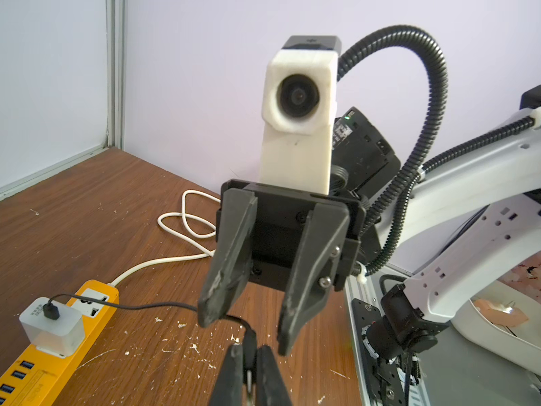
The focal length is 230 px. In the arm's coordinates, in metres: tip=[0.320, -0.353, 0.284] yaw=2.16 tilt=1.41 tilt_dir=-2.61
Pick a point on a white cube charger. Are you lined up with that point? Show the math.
White cube charger: pixel (52, 325)
Going straight down, the gripper lands at: (246, 349)
Gap right in the image ≈ -0.156 m
Gap up in the image ≈ 0.083 m
Image right, in the arm's axes = (cos(yaw), sin(yaw)) = (cos(2.16), sin(2.16)) = (-0.556, 0.831)
Image up, in the arm's axes = (-sin(yaw), cos(yaw)) = (-0.831, -0.556)
Move = gap right · image right + gap up · image up = -0.156 · (-0.556, 0.831) + 0.083 · (-0.831, -0.556) = (0.018, -0.176) m
New position = tip + move = (0.320, -0.353) + (0.018, -0.176) = (0.338, -0.529) m
Distance to move = √(0.018² + (-0.176)²) = 0.177 m
Lined up (within 0.02 m)? 0.177 ≥ 0.02, so no
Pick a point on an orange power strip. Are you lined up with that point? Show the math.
Orange power strip: pixel (36, 365)
Going straight down, the gripper lands at: (246, 349)
Gap right in the image ≈ -0.169 m
Gap up in the image ≈ 0.064 m (measured in the arm's xy plane; from this camera angle, the point appears below the landing spot)
Image right, in the arm's axes = (cos(yaw), sin(yaw)) = (cos(2.16), sin(2.16)) = (-0.556, 0.831)
Image up, in the arm's axes = (-sin(yaw), cos(yaw)) = (-0.831, -0.556)
Move = gap right · image right + gap up · image up = -0.169 · (-0.556, 0.831) + 0.064 · (-0.831, -0.556) = (0.041, -0.176) m
New position = tip + move = (0.320, -0.353) + (0.041, -0.176) = (0.361, -0.529) m
Distance to move = √(0.041² + (-0.176)²) = 0.181 m
Lined up (within 0.02 m)? 0.181 ≥ 0.02, so no
